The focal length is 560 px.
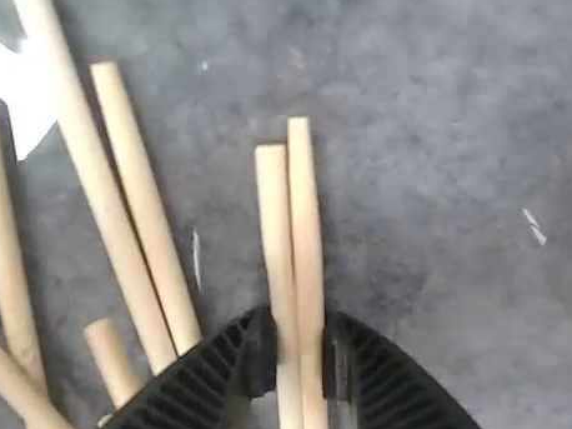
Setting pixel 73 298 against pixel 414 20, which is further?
pixel 73 298

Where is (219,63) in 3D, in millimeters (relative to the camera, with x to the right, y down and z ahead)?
(-12, -28, 109)

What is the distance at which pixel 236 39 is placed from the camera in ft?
0.35

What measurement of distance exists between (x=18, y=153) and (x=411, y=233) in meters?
0.08

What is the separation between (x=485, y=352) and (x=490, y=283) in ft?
0.06

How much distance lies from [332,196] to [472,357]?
48mm

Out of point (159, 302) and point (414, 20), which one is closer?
point (414, 20)

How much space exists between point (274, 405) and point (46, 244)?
0.06m

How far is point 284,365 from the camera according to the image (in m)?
0.12

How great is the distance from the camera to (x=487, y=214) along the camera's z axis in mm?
112

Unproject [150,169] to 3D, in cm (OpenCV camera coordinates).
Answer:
(-2.7, -0.9, 11.6)

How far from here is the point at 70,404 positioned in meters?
0.13

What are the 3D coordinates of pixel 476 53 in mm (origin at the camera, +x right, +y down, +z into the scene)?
(35, -30, 103)

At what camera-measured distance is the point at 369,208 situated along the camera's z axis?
0.11 meters

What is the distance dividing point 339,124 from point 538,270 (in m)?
0.05

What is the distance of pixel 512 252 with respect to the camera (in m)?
0.11

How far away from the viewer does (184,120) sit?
0.371 feet

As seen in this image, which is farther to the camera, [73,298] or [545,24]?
[73,298]

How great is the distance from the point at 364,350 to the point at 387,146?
0.04 meters

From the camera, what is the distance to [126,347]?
0.423ft

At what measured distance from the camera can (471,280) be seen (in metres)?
0.12
